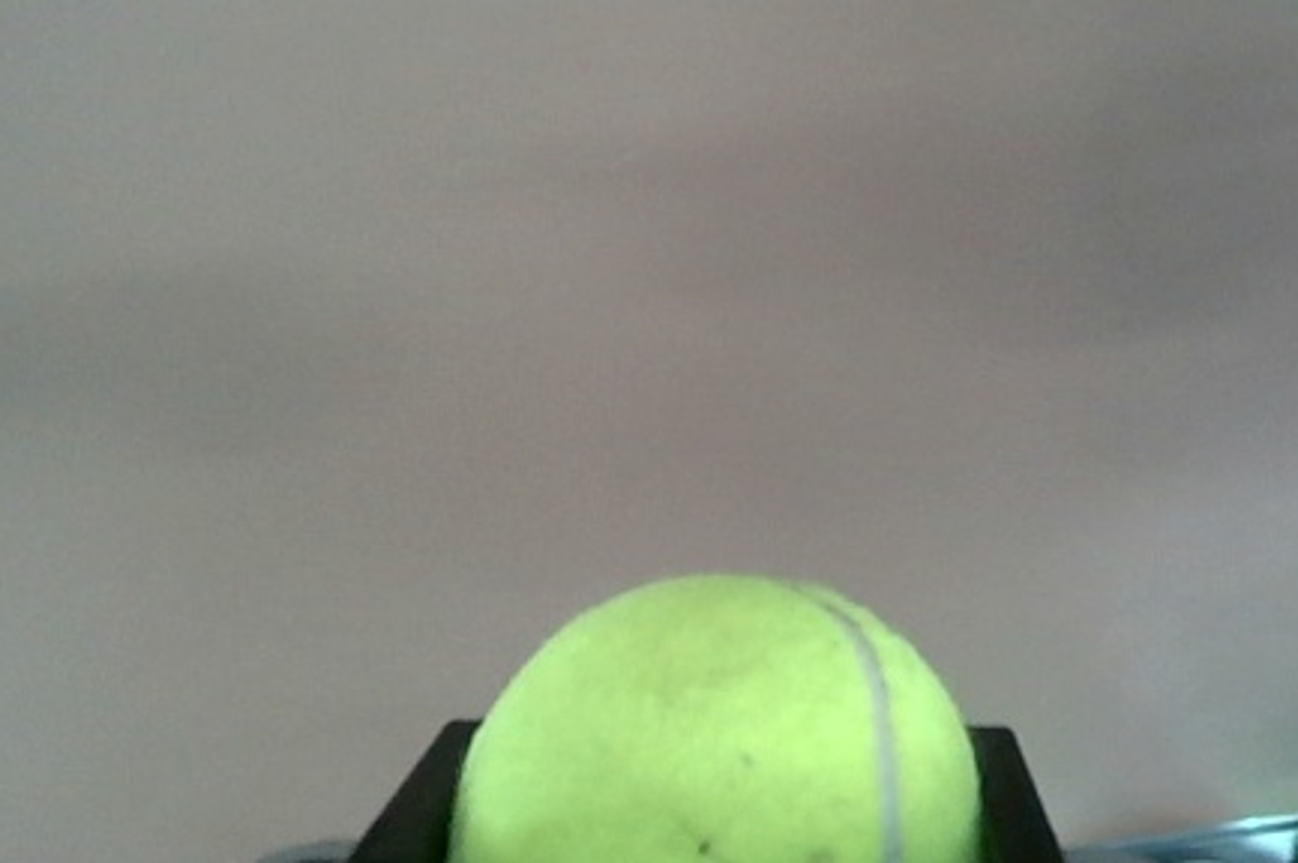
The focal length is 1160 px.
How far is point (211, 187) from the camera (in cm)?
32.9
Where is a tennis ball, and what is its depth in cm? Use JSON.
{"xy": [717, 855], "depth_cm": 11.3}
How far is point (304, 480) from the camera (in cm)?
38.9
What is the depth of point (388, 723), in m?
0.46
